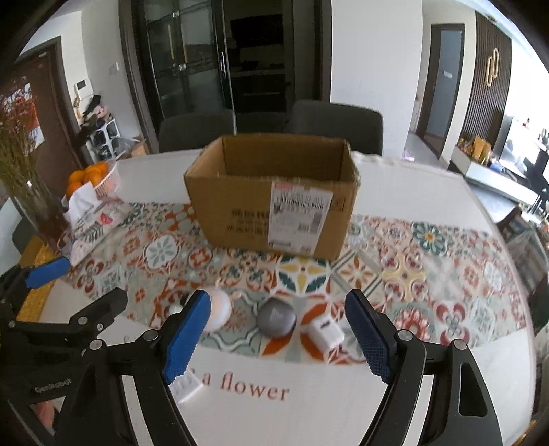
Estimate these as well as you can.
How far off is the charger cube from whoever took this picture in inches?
~8.9 inches.
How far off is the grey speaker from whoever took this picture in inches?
~10.2 inches.
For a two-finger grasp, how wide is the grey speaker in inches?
~2.1 inches.
